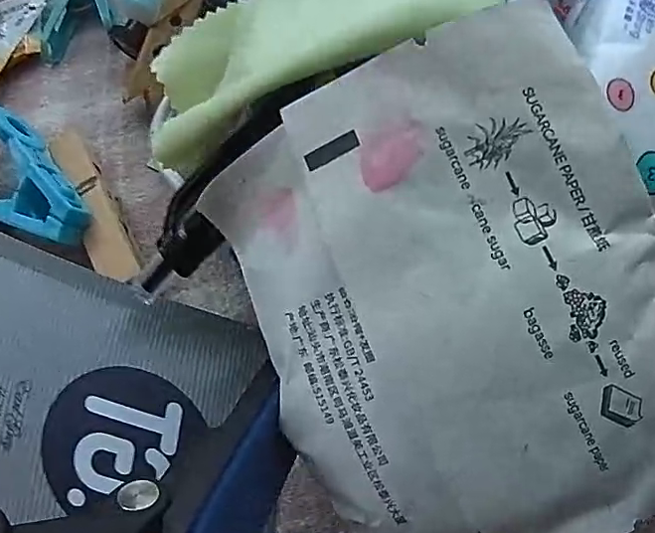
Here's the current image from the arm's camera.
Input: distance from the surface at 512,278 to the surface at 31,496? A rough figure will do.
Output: 4 inches
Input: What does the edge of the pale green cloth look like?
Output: It is cut in a zigzag, like small saw teeth.
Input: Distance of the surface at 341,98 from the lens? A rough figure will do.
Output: 4 inches
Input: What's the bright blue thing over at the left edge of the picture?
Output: A plastic clothespin
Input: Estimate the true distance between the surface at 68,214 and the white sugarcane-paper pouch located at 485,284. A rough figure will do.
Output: 4 inches
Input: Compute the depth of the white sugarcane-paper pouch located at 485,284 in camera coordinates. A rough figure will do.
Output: 4 inches
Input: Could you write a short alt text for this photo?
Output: A cluttered surface holds a printed paper packet, a pale green cloth, clothes pegs and a dark grey package with a round black logo.
